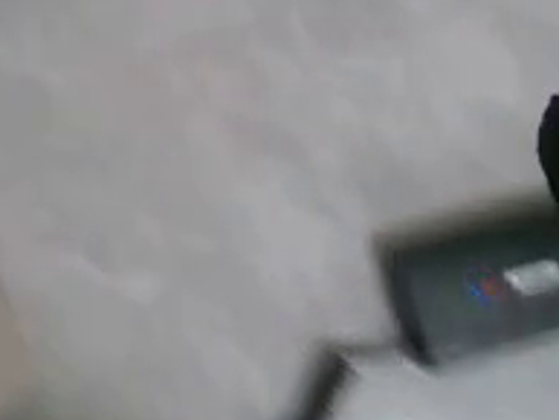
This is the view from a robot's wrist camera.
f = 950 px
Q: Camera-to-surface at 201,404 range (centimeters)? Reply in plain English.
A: It's about 76.5 cm away.
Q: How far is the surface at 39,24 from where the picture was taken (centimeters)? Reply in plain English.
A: I'd estimate 77.2 cm.
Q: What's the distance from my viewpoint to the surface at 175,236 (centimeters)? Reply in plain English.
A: Looks like 77.5 cm.
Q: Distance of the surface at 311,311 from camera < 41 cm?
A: Nope
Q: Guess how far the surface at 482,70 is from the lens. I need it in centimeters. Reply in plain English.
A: The surface at 482,70 sits about 84.0 cm away.
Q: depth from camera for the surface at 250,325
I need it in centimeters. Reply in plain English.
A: Approximately 78.5 cm.
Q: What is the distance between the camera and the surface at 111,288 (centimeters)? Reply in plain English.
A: Its depth is about 76.3 cm.
